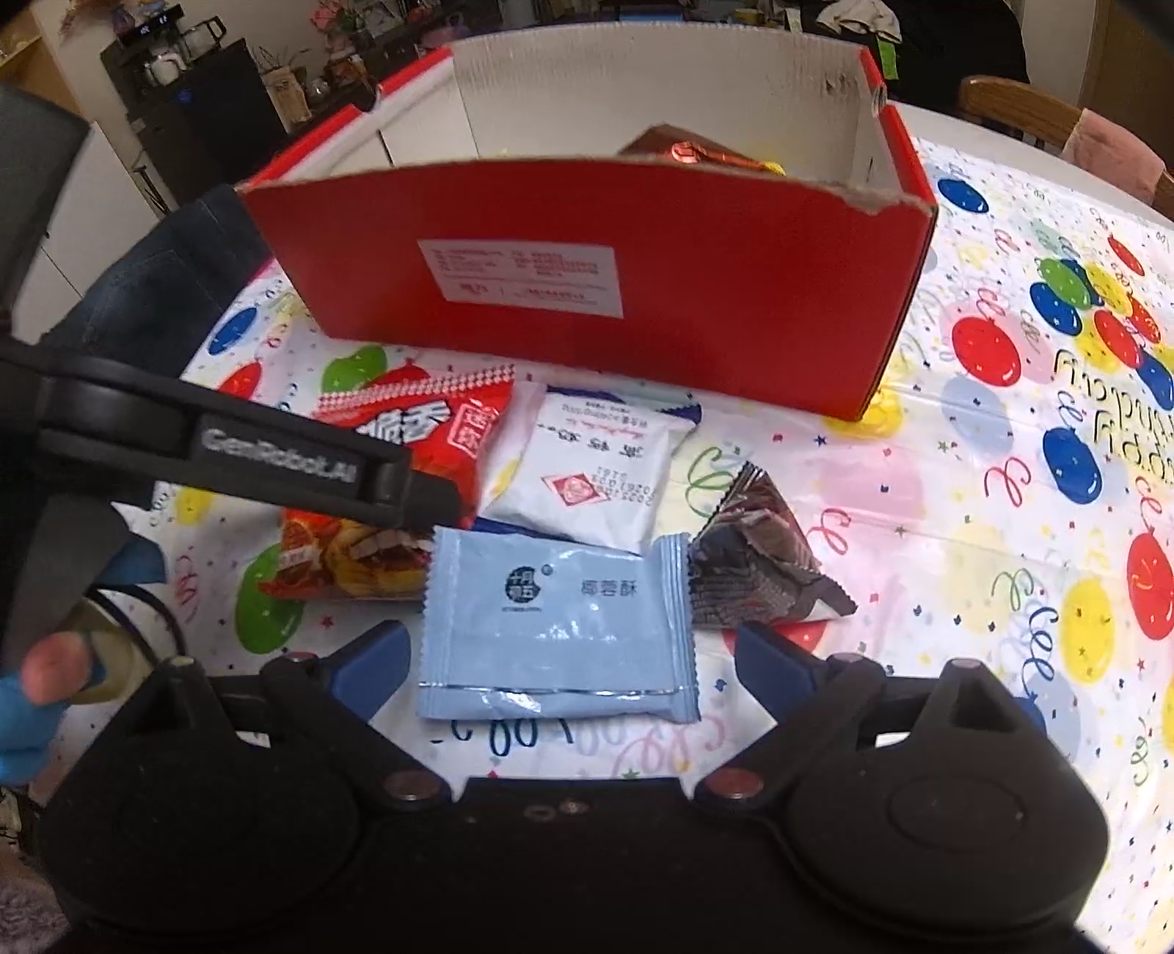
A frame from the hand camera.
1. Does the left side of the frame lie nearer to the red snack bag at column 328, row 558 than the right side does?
yes
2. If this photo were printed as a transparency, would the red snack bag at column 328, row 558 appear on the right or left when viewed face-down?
right
